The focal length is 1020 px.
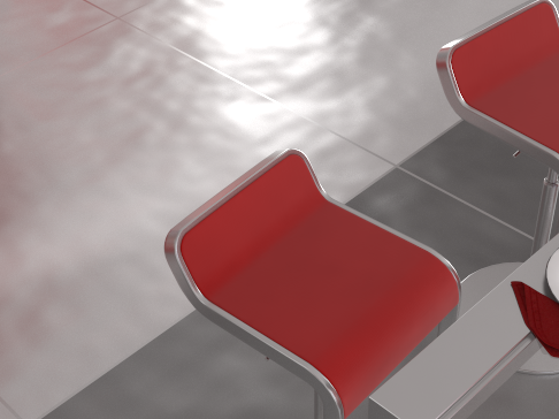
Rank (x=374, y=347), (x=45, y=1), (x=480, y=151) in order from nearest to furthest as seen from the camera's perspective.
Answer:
(x=374, y=347) < (x=480, y=151) < (x=45, y=1)

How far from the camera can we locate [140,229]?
10.6 ft

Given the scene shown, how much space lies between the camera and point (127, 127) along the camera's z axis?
3.66 metres

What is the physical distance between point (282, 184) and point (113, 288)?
1090mm

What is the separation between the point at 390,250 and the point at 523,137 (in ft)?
1.60

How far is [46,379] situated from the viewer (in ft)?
9.09

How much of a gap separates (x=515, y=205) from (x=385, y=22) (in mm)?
1197

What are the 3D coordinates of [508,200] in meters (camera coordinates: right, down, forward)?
(0.72, -0.03, 3.30)

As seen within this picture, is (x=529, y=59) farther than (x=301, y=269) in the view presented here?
Yes

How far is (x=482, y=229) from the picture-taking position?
3202 millimetres

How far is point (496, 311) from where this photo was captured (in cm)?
157

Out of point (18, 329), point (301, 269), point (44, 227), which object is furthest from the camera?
point (44, 227)

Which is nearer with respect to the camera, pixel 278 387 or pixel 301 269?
pixel 301 269

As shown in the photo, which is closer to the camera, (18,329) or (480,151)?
(18,329)

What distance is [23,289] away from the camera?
9.96 feet

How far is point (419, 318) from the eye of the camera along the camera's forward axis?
1.97m

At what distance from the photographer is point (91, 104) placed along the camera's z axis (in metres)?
3.78

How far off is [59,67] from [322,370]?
8.19 ft

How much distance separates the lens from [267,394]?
2724 mm

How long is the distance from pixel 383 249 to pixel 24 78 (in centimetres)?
230

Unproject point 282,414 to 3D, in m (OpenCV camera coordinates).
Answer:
(0.01, 0.53, 2.67)

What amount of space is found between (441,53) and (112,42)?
2019mm

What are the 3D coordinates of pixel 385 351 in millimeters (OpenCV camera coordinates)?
(194, 260, 1907)
